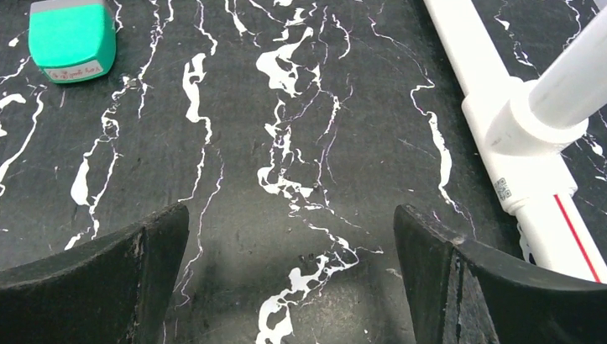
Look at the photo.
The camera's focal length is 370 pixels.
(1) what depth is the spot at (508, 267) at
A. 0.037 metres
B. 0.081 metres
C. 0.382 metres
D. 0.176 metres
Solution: B
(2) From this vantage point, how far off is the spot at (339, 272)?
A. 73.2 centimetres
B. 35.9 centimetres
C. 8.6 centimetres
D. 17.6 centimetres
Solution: D
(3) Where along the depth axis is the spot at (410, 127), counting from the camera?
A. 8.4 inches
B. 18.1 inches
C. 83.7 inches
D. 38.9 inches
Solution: A
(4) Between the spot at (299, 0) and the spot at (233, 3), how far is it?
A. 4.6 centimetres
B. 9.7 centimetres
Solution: A
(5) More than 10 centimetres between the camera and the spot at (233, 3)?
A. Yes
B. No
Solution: A
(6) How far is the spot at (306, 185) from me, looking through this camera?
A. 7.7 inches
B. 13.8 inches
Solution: A
